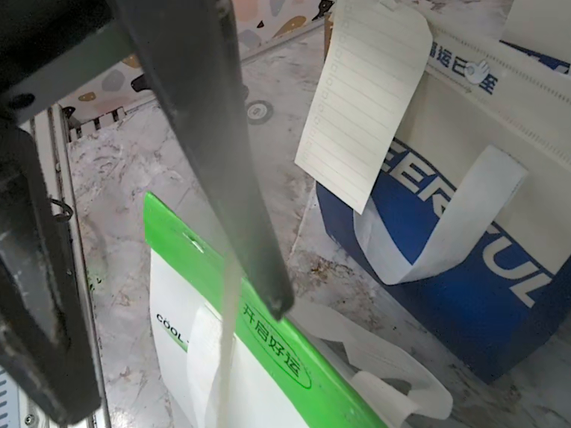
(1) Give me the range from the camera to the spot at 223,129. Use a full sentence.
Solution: The distance between the lens and the spot at 223,129 is 8.2 cm.
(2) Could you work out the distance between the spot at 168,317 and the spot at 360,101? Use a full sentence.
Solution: The actual distance between the spot at 168,317 and the spot at 360,101 is close to 18.6 cm.
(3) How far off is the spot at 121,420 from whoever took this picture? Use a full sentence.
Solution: Looking through the camera, the spot at 121,420 is about 46.3 cm away.
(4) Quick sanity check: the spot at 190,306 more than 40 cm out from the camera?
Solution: Nope
